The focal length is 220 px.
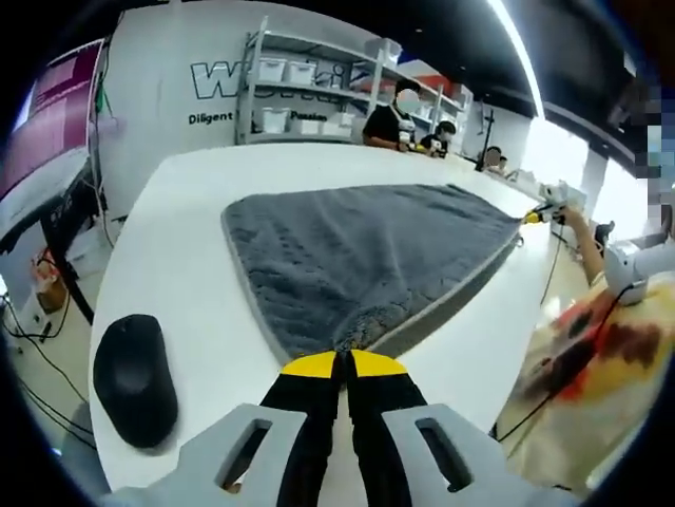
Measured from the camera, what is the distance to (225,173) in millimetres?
483

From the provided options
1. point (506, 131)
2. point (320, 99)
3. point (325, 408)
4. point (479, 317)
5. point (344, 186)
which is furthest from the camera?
point (506, 131)

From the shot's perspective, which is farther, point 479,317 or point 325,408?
point 479,317

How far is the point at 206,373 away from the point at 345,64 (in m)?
3.617

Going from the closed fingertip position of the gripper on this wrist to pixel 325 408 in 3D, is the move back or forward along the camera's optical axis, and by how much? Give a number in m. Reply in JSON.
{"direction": "back", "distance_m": 0.060}

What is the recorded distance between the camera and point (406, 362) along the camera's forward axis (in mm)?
147

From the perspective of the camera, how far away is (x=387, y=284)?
0.621 ft

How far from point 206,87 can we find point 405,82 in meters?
2.088

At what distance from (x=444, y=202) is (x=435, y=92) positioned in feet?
12.456

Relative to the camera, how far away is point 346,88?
2635mm

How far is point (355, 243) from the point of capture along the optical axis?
0.252m

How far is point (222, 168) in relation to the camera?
52.8 cm

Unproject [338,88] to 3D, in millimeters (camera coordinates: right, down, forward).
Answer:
(-49, -2376, 2602)

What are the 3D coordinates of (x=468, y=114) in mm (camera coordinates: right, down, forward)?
(3128, -3385, 4055)

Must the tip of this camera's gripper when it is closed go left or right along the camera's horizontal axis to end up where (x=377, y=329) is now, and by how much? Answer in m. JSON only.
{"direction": "right", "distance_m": 0.026}

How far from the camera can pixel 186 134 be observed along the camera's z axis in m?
1.792

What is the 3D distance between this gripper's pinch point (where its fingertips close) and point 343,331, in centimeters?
1.4

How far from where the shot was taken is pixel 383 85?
2.923 m

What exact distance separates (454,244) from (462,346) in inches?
6.58

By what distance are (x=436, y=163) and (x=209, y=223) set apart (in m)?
1.414

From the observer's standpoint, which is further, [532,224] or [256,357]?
[532,224]

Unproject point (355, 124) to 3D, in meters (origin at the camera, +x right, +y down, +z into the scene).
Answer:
(0.179, -1.580, 2.430)

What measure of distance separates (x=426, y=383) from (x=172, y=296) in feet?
0.736

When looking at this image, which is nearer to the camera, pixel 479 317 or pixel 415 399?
pixel 415 399

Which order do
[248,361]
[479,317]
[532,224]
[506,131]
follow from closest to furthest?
[248,361]
[479,317]
[532,224]
[506,131]

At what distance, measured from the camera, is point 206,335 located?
0.454 feet

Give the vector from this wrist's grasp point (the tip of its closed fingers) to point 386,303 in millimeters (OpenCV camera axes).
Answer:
(36, -12, 38)
